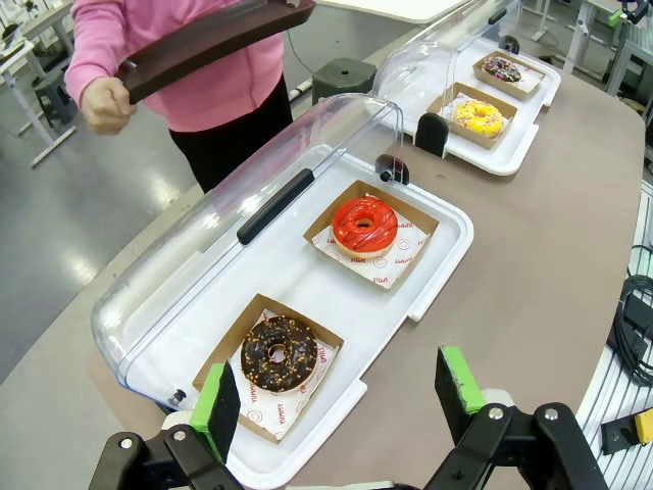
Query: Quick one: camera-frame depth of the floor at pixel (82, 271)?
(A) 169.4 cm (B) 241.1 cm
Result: (A)
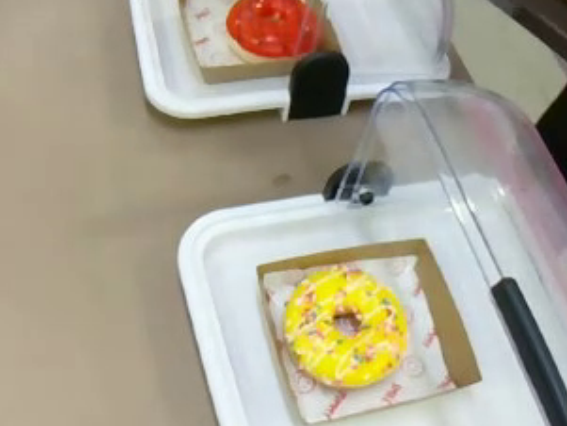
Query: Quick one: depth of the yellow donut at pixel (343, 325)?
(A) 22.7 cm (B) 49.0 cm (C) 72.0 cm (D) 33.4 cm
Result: (B)
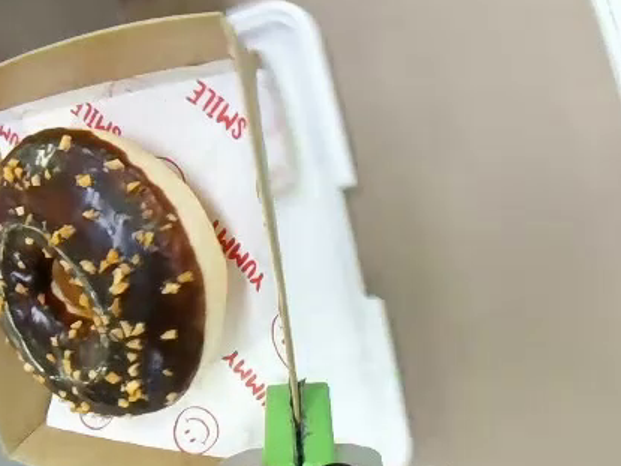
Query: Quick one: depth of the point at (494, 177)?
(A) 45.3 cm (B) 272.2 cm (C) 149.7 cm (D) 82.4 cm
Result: (A)
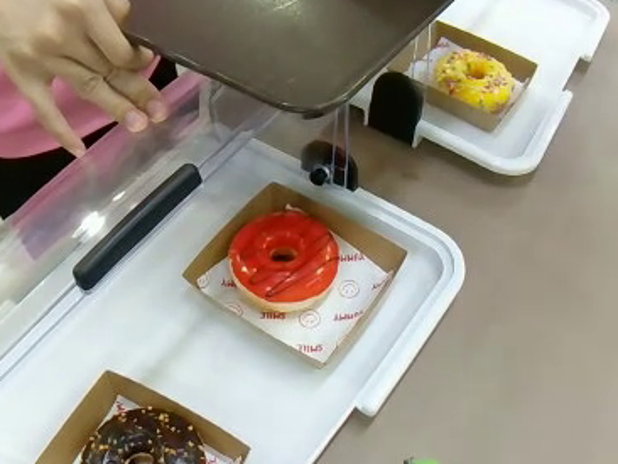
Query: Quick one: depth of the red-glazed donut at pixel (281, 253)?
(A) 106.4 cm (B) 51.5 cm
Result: (B)
